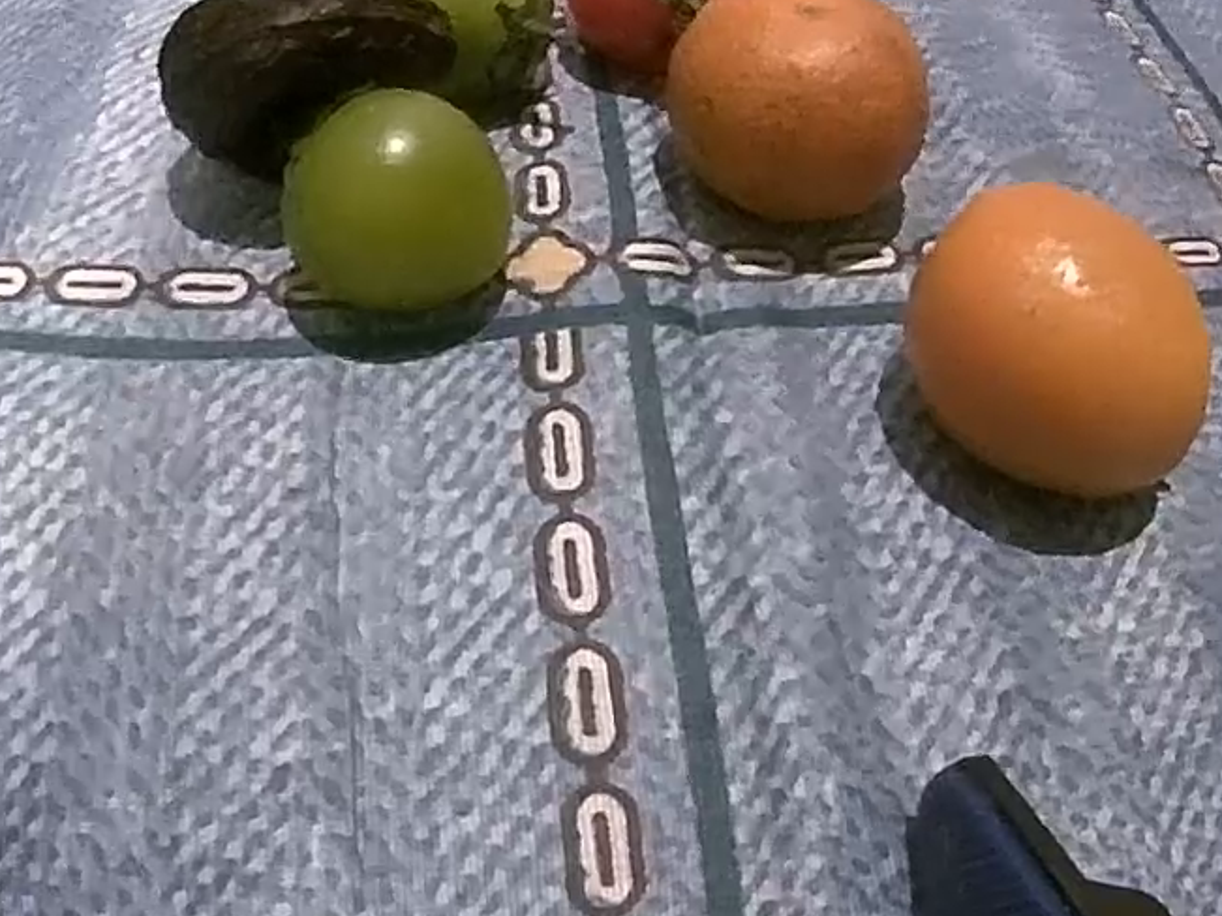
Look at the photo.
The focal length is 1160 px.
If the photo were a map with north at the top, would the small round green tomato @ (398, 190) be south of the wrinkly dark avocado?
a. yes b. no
a. yes

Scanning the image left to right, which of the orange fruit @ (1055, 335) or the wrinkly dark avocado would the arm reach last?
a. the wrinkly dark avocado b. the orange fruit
b. the orange fruit

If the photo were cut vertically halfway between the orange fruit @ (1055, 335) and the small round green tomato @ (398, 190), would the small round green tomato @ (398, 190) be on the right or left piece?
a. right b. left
b. left

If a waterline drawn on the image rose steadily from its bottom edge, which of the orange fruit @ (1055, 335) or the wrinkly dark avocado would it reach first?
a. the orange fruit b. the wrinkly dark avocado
a. the orange fruit

